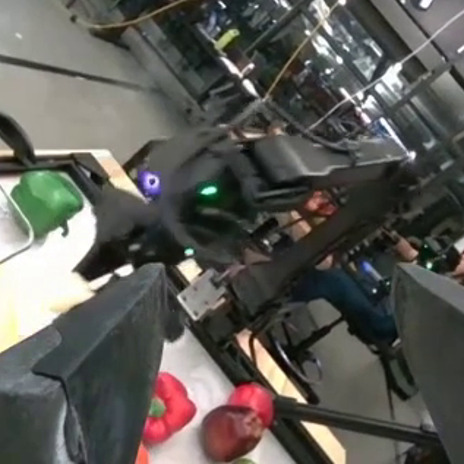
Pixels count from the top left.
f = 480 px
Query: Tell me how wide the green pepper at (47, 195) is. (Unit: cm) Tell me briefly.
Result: The green pepper at (47, 195) is approximately 7.3 centimetres in width.
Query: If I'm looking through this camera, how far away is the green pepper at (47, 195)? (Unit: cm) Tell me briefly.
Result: The green pepper at (47, 195) sits 58.6 centimetres from the camera.
